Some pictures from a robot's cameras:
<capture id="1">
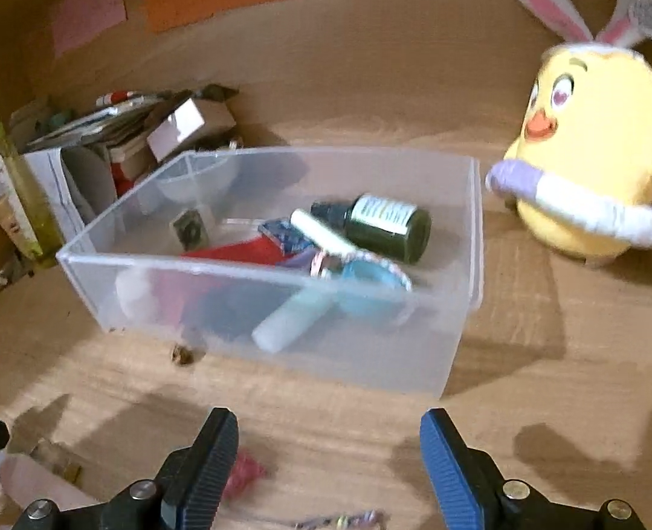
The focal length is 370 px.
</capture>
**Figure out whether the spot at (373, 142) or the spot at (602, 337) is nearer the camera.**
That's the spot at (602, 337).

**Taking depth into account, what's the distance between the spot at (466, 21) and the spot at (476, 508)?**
Roughly 37.8cm in a straight line.

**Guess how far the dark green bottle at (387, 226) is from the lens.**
It's 25.3cm away.

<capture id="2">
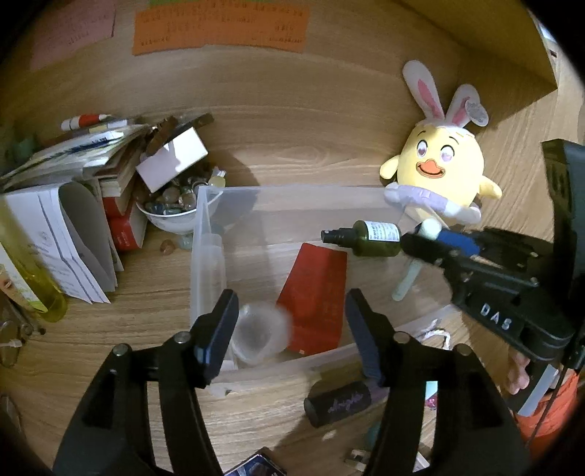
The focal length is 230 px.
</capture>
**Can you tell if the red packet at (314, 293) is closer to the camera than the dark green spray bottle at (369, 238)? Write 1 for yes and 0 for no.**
1

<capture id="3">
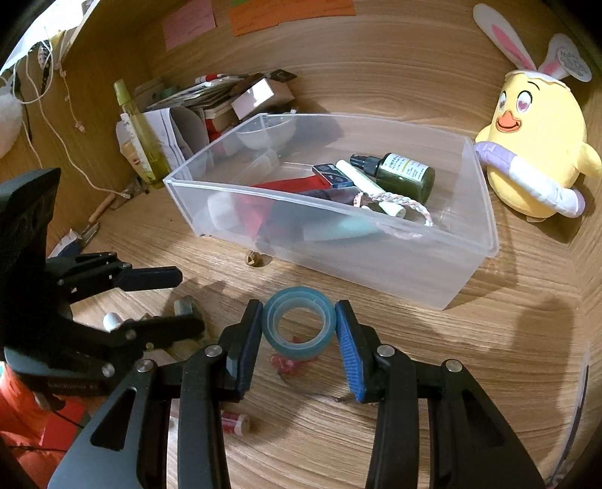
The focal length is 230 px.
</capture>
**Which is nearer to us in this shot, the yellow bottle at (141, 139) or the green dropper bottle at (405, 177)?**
The green dropper bottle is nearer the lens.

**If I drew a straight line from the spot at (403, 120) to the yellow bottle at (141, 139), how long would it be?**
Close to 41.8cm.

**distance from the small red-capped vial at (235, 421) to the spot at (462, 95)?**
I'd say 43.0cm.

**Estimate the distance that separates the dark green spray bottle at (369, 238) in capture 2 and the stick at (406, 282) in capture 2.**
About 6.4cm, straight-line.

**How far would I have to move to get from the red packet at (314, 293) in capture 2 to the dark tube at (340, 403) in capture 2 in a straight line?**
My estimate is 9.6cm.

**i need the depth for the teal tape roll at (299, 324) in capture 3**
I'd estimate 15.9cm.

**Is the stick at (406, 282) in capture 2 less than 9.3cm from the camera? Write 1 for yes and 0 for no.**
0

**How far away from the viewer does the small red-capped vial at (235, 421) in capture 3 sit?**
Its depth is about 10.6cm.

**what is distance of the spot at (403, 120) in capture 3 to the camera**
Its depth is about 28.6cm.

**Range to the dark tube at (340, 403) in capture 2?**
I'd estimate 12.0cm.

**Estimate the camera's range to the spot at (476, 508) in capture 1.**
That's 6.1cm.

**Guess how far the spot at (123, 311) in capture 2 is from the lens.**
16.4cm.

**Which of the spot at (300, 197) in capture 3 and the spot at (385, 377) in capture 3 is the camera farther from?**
I think the spot at (300, 197) in capture 3.

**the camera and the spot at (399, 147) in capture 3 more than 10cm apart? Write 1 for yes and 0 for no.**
1

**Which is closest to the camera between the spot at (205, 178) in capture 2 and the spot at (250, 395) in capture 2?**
The spot at (250, 395) in capture 2 is nearer the lens.

